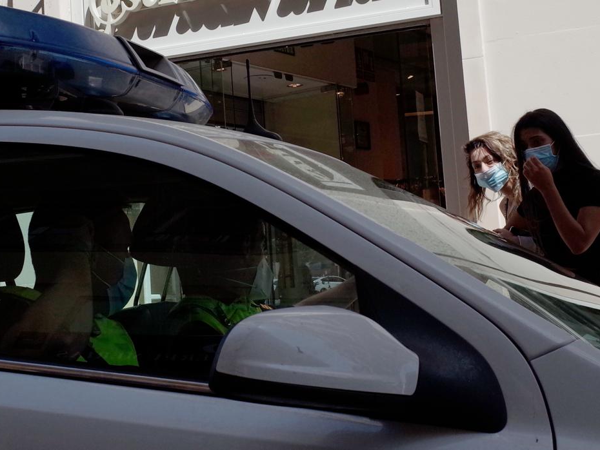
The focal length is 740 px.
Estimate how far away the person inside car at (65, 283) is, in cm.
159.9
